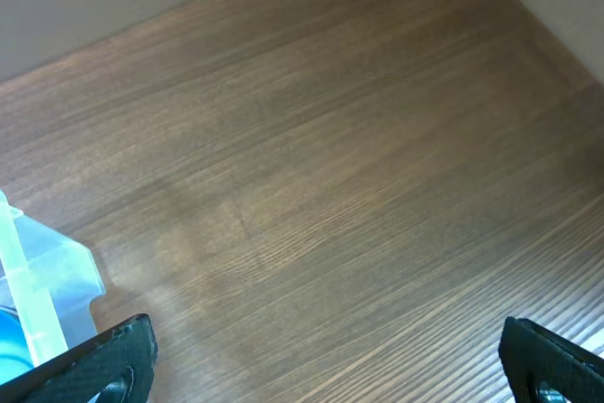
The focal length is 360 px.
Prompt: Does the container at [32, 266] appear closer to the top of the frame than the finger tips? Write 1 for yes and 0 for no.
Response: 1

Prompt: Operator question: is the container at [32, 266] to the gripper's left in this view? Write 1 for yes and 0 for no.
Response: 1

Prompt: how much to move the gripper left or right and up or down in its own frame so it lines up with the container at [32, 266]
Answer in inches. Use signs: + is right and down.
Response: [-9.2, 3.5]

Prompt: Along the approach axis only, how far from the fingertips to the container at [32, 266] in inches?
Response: 6.1

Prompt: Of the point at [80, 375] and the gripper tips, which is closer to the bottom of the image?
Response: the point at [80, 375]

